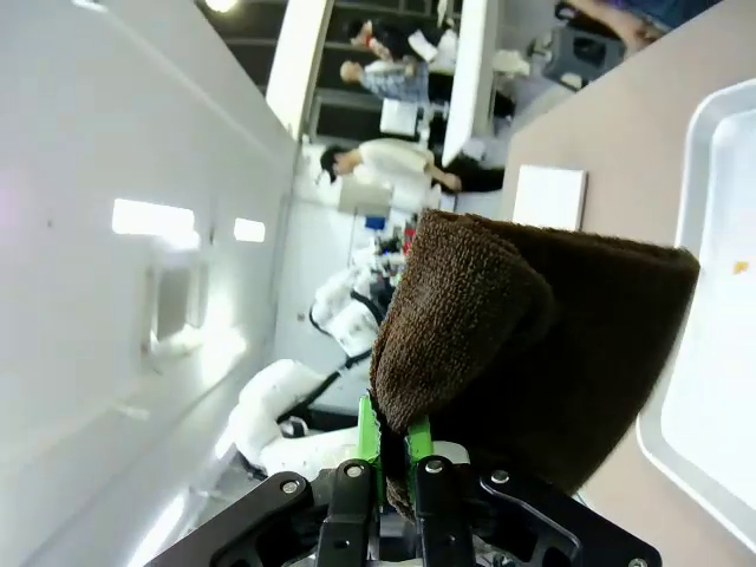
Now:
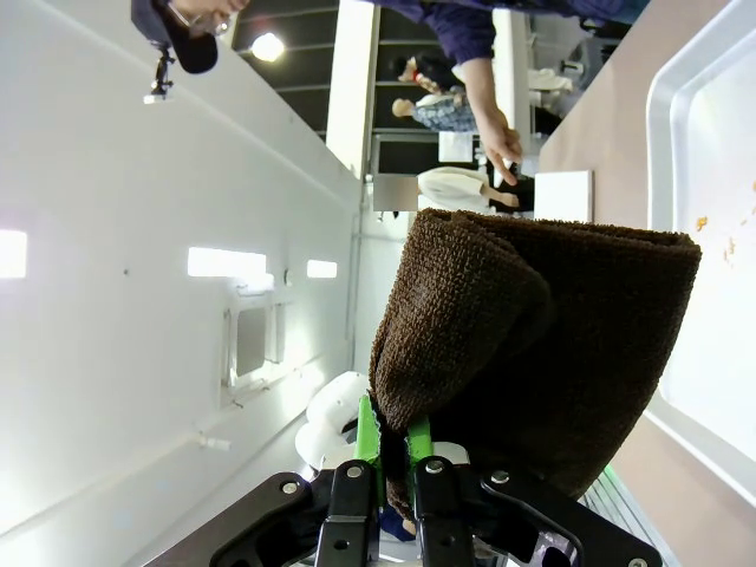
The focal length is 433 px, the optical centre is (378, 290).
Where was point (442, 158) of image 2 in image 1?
[383, 127]
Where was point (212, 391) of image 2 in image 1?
[131, 356]
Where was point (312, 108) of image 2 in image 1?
[256, 62]
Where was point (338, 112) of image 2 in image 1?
[282, 70]
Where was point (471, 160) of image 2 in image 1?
[414, 132]
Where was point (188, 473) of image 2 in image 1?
[106, 442]
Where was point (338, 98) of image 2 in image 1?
[284, 55]
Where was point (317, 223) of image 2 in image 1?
[249, 183]
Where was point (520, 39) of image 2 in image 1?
[492, 20]
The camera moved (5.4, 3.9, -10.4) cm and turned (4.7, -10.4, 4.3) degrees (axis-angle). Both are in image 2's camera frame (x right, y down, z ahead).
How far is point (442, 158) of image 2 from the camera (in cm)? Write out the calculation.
Match in image 1: (383, 127)
Lens distortion: too large to triangulate
Depth by eye ≈ 493.3 cm
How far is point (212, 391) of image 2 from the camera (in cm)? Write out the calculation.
Match in image 1: (131, 356)
Lens distortion: too large to triangulate
Depth by eye ≈ 267.9 cm
